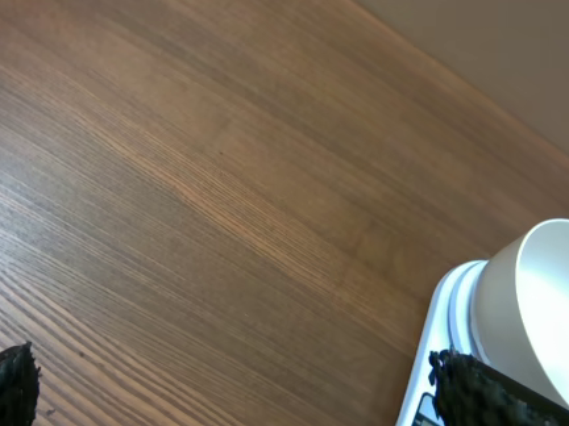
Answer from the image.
From this vantage point, how far off is pixel [109, 186]?
=> 322mm
how far between pixel [248, 297] and pixel [526, 147]
=> 437mm
Say which is nearer to the lens: pixel [466, 381] or pixel [503, 11].
=> pixel [466, 381]
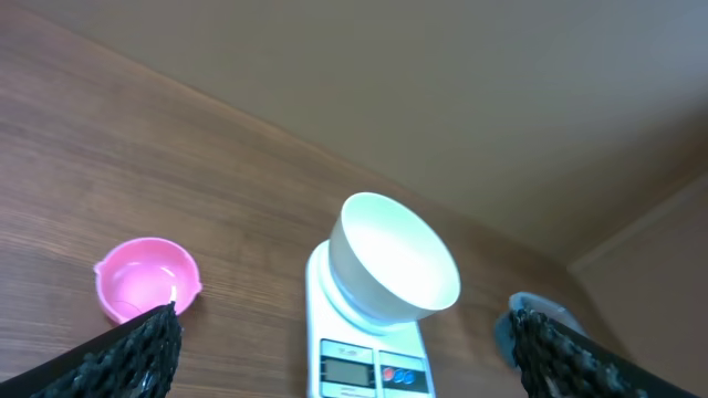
From this vantage point, how far off is pixel [157, 335]?
=> 84mm
how far between pixel [242, 375] and pixel [44, 50]
=> 480mm
Say which is nearer to the lens: pixel [584, 278] or pixel [215, 168].
=> pixel [215, 168]
